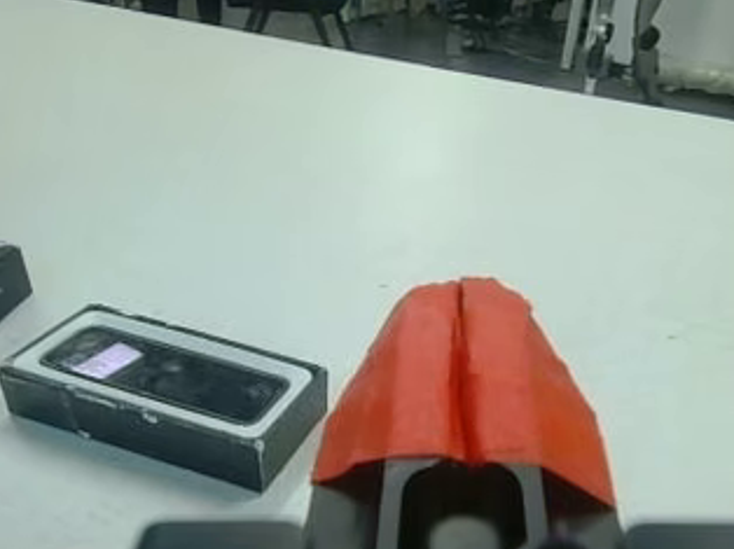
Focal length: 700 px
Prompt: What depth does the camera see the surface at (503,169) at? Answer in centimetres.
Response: 50.6 centimetres

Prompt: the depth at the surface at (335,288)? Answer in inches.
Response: 14.2 inches

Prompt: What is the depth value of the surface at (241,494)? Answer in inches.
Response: 9.4 inches

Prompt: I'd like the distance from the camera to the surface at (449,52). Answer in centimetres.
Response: 330.6 centimetres

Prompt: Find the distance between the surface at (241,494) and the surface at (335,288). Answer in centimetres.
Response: 14.1 centimetres

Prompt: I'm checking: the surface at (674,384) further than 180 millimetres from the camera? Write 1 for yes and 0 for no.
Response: 1

